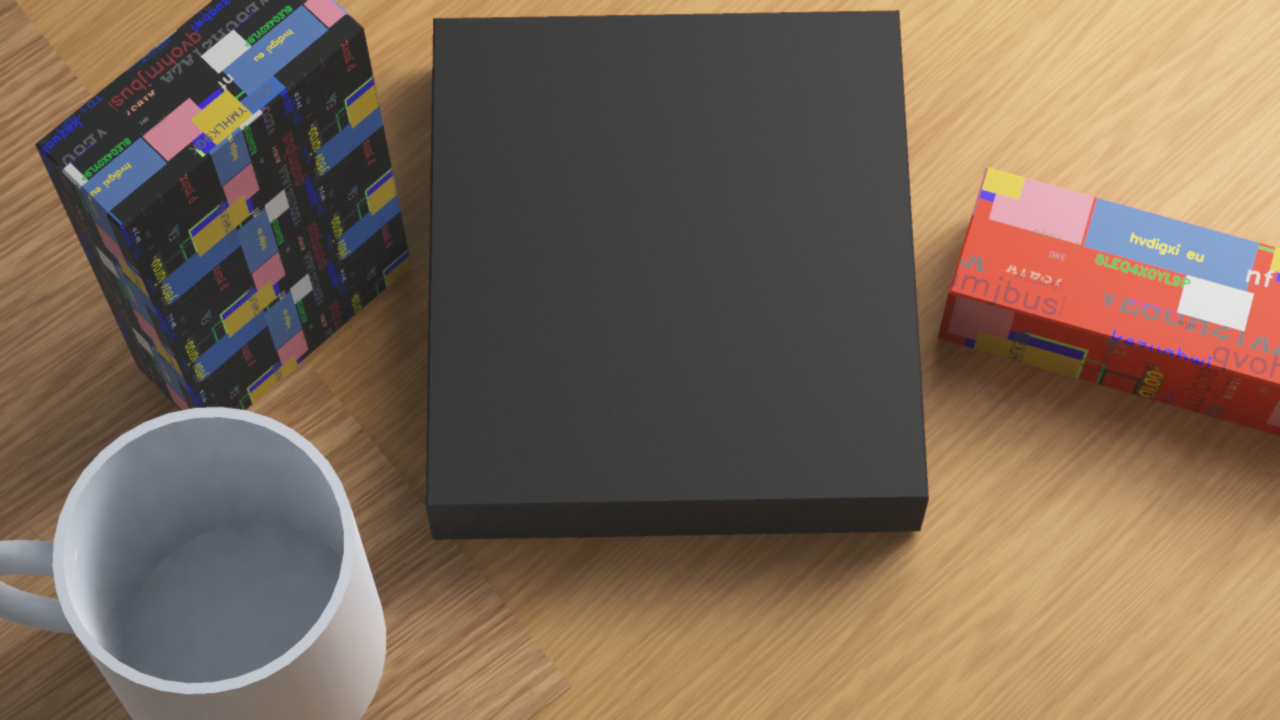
Depth estimate for the box located at (235, 195), please. Give it in cm. Answer in a sentence. -> In this image, the depth of the box located at (235, 195) is roughly 76.6 cm.
What's the depth to point (659, 608) in cm? Answer in a sentence. -> The depth of point (659, 608) is 85.5 cm.
I need the actual distance from point (849, 132) to the box located at (235, 195), not the on-screen one. Give it in cm. Answer in a sentence. -> The box located at (235, 195) lies at a distance from point (849, 132) of about 21.6 cm.
Is it more than 200 cm from the camera to point (496, 263)? True or false? -> False.
Please tell me the depth of point (1272, 436) as seen from the camera. Give it in cm. Answer in a sentence. -> The z-distance from the camera to point (1272, 436) is 87.5 cm.
I'm wondering how far point (659, 608) is from point (496, 263). Give it in cm. Answer in a sentence. -> A straight line from point (496, 263) to point (659, 608) would be 12.0 cm long.
What depth does the camera see point (434, 257) at in cm? Answer in a sentence. -> In camera coordinates, point (434, 257) has a depth of 86.6 cm.
I'd like the distance from the camera to point (849, 132). Give it in cm. Answer in a sentence. -> In camera coordinates, point (849, 132) has a depth of 88.2 cm.
